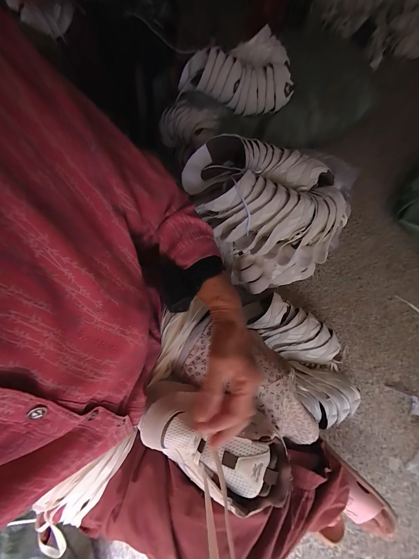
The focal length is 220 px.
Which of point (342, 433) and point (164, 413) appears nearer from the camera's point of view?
point (164, 413)

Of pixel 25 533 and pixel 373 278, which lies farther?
pixel 373 278

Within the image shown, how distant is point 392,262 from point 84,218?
1096 millimetres

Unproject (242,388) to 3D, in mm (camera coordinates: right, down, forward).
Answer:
(36, 119, 242)

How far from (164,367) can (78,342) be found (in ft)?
0.685

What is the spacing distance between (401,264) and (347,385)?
588 mm

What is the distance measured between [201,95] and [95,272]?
831 millimetres

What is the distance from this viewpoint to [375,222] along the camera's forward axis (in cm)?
93.4

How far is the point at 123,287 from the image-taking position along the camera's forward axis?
23.5 cm

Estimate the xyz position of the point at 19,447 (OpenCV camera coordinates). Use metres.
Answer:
(-0.143, 0.127, 0.169)

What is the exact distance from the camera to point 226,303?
0.911 feet

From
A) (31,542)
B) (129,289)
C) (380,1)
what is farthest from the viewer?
(380,1)

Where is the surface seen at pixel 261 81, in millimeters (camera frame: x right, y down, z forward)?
(151, -574, 656)

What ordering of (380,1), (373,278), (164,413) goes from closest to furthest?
(164,413)
(373,278)
(380,1)

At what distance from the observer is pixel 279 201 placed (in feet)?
1.726

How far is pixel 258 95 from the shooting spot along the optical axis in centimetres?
70.9

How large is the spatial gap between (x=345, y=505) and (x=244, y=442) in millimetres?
427

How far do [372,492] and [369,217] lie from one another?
3.012ft

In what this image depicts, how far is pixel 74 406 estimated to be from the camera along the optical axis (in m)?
0.195

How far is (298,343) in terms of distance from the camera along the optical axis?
0.675 m

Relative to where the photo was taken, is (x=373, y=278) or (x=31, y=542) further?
(x=373, y=278)

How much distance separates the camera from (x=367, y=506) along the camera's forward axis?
496 mm

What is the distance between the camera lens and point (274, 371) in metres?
0.374
